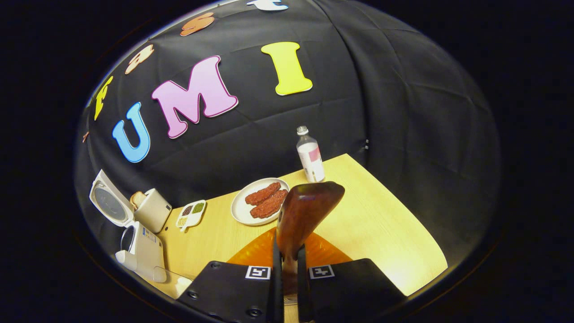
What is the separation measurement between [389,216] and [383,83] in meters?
0.627

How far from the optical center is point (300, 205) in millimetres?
68

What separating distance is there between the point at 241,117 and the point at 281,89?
221 millimetres

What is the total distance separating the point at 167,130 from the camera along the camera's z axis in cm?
46.8

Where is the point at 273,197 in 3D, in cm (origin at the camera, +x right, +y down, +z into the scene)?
(-4.0, 11.2, 42.9)

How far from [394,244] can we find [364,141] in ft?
2.367

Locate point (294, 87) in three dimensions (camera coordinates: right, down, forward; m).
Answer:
(0.033, -0.389, 0.543)

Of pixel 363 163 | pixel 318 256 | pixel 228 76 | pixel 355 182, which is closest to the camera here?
pixel 318 256

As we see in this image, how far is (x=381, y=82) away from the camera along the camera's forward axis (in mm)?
443

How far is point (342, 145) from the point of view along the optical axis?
0.734 meters

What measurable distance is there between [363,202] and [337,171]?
0.174 meters

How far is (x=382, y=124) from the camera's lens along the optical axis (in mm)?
580

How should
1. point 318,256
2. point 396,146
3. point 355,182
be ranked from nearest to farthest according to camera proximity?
point 318,256
point 355,182
point 396,146

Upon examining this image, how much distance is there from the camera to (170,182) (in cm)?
57.1

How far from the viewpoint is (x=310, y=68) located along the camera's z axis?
1.689 feet

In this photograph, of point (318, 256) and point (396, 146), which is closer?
point (318, 256)

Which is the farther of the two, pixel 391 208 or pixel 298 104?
pixel 298 104

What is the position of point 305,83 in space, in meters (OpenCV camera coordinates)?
(0.084, -0.420, 0.544)

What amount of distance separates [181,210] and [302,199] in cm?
73.8

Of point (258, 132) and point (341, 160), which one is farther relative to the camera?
point (258, 132)

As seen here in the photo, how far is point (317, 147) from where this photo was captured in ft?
1.311

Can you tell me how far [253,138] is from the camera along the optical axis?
0.605 meters

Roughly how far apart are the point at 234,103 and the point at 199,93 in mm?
175
